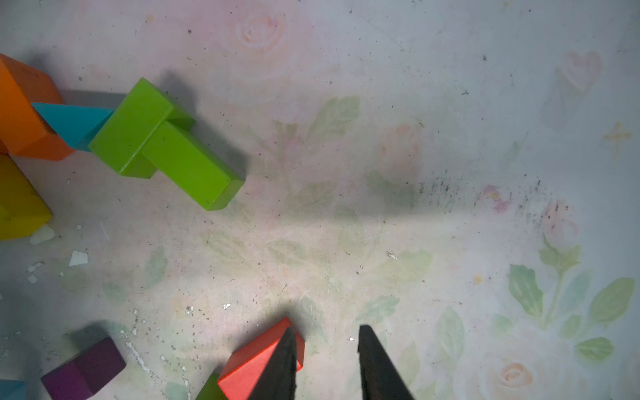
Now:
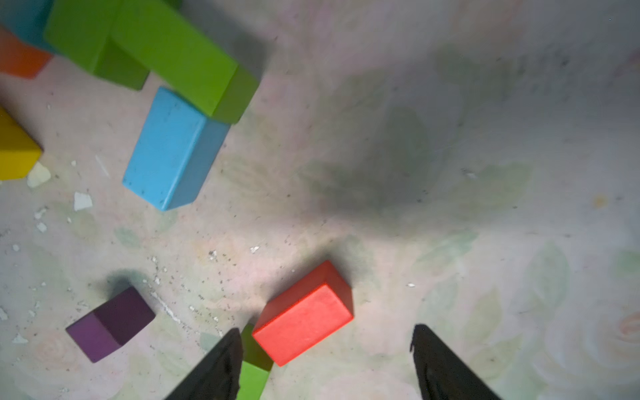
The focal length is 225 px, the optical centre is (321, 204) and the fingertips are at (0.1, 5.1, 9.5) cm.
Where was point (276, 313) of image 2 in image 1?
[240, 363]
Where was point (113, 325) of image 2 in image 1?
[88, 373]
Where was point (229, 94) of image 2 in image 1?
[222, 195]
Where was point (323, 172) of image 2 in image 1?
[287, 248]
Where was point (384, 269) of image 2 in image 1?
[331, 325]
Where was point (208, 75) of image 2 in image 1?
[209, 183]
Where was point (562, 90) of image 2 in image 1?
[447, 206]
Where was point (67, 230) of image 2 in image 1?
[57, 282]
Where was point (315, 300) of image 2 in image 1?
[273, 351]
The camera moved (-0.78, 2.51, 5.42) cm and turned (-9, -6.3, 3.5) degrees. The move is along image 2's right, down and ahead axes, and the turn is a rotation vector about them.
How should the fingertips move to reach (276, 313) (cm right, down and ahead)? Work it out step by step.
Match in image 1: (240, 363)
Lens distortion: small
Corrected for the turn = (240, 363) rotated by (9, 6.3, -3.5) degrees = (280, 315)
Parallax in x = 280 - 276 = 4 px, too small to triangulate
Depth by eye ~ 14.3 cm
Right of the camera ~ -2.8 cm
Down from the camera ~ 6.5 cm
From the fingertips = (right, down, depth) - fingertips = (-2.8, 6.5, 14.3) - (0.1, 5.1, 9.5) = (-2.9, 1.4, 4.8) cm
Would the fingertips close on that exact spot? no
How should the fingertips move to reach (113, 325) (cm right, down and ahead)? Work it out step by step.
Match in image 1: (88, 373)
Lens distortion: small
Corrected for the turn = (88, 373) rotated by (9, 6.3, -3.5) degrees = (160, 322)
Parallax in x = 160 - 113 = 47 px
Pixels from centre = 160 - 321 = -161 px
Depth = (focal length * move right - pixels from centre * move ahead) / parallax = (225 * (-0.78) - (-161) * 5.42) / 47 = (-175.5 - (-872.62)) / 47 = 697.12 / 47 = 14.8 cm
Right of the camera ~ -13.7 cm
Down from the camera ~ 7.4 cm
From the fingertips = (right, down, depth) - fingertips = (-13.7, 7.4, 14.8) - (0.1, 5.1, 9.5) = (-13.8, 2.3, 5.3) cm
Would the fingertips close on that exact spot? no
